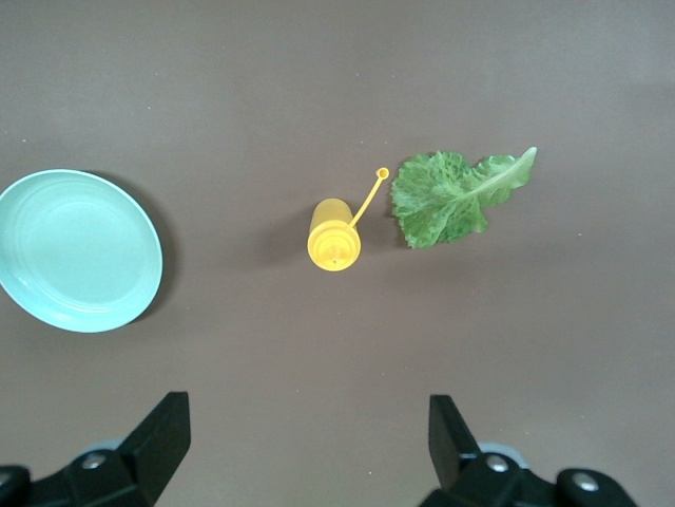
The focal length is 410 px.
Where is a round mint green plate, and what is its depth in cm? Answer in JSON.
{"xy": [80, 250], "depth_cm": 49.3}
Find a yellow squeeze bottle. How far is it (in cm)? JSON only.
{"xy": [333, 242], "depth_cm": 35.6}
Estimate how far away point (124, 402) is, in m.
0.562
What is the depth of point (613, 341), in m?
0.566
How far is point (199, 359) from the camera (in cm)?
54.8
